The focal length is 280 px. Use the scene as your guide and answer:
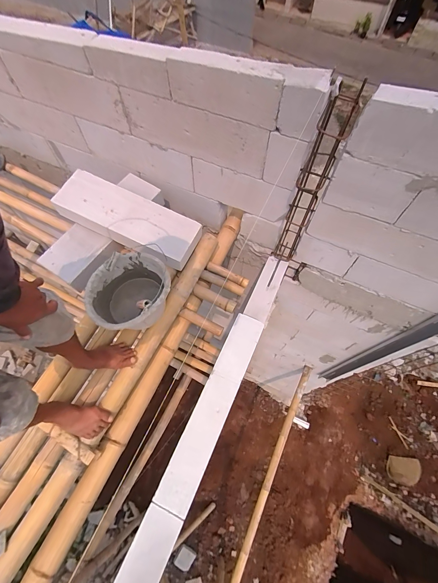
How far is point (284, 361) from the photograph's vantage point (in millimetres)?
2768

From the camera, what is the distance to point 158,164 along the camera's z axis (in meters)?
1.275

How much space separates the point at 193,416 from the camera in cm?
82.2

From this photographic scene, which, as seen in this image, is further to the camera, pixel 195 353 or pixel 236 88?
pixel 195 353

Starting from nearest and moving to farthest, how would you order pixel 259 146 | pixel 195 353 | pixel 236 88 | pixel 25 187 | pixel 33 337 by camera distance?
pixel 33 337 → pixel 236 88 → pixel 259 146 → pixel 25 187 → pixel 195 353

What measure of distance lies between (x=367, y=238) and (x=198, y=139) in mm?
759

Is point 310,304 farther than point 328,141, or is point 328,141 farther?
point 310,304

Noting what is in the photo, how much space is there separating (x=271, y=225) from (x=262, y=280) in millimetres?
255

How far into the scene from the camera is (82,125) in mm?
1306

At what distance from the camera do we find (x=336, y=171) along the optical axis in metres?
0.917

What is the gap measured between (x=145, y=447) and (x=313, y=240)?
2152 millimetres

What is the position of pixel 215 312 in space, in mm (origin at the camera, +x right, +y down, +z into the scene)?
(-32, 184, 2455)

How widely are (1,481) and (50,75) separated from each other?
4.955ft

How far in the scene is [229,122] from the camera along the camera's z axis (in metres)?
0.951

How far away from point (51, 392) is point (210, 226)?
1.010 m

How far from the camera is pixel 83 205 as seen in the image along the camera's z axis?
1.150 meters

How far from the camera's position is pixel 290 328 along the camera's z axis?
81.75 inches

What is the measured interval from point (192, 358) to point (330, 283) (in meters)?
1.651

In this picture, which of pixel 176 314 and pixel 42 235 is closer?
pixel 176 314

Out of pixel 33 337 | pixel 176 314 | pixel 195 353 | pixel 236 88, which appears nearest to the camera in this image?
pixel 33 337

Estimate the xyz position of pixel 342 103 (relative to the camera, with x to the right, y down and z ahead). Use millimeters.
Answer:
(363, -555, 814)

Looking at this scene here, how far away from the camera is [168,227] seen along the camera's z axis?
44.65 inches

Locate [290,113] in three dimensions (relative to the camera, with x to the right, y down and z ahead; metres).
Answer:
(0.218, -0.544, 0.841)
